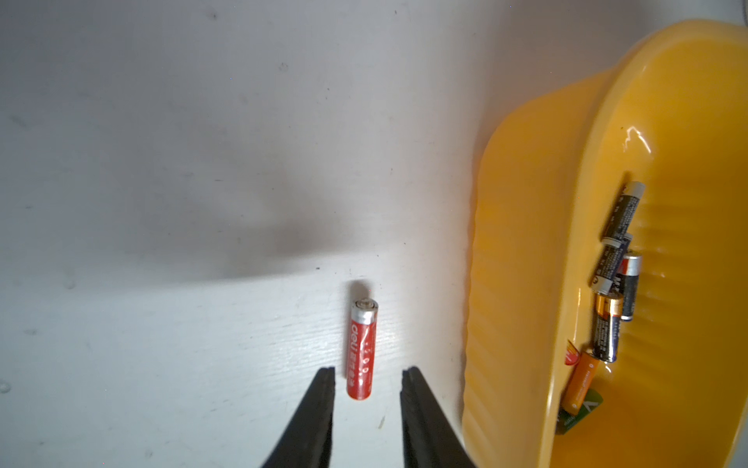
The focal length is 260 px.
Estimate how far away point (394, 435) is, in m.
0.16
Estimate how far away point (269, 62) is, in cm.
10.6
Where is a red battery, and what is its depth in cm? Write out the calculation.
Position in the image: (362, 351)
Edges: (357, 400), (365, 298)
Span in the image = √((365 − 357)² + (400 − 298)²) = 102 px
True span ≈ 5.0 cm
Depth = focal length × true span / span in the image = 260 × 5.0 / 102 = 12.7 cm
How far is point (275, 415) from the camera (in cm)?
13.5
